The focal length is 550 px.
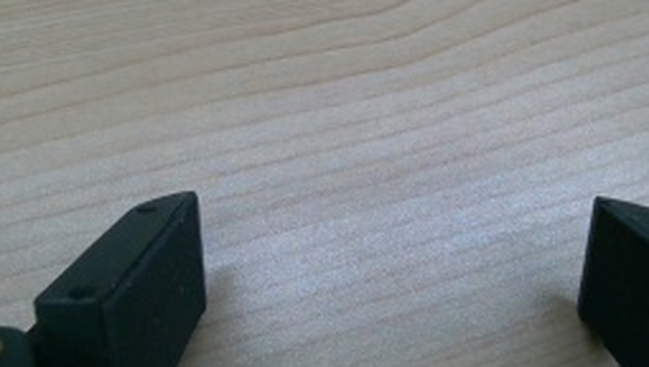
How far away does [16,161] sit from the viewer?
0.128 m

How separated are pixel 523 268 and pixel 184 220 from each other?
0.230 feet

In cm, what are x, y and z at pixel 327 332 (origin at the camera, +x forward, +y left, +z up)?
(10.8, -0.1, -2.9)

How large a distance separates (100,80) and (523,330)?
113mm

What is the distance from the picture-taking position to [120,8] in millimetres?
150

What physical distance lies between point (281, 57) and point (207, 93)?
2.1cm

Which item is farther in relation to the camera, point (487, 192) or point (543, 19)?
point (543, 19)

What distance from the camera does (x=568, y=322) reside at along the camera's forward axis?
0.108 m

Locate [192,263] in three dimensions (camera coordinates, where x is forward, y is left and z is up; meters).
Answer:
(0.089, 0.021, -0.013)

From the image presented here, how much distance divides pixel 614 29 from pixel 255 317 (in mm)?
119

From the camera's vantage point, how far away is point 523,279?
113 millimetres

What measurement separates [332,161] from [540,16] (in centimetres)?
7.2

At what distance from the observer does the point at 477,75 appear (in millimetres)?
139

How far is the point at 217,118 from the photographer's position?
13.3 centimetres

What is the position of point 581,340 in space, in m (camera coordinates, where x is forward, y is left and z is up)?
(0.106, -0.051, -0.031)

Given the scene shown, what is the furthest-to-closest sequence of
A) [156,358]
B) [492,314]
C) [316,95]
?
[316,95] → [492,314] → [156,358]

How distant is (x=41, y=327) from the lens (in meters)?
0.065

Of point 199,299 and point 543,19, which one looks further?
point 543,19

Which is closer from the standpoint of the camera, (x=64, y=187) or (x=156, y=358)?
(x=156, y=358)

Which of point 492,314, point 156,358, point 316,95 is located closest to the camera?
point 156,358

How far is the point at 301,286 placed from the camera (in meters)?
0.113

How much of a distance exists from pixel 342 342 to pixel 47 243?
0.066m

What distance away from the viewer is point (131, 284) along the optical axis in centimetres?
6.9
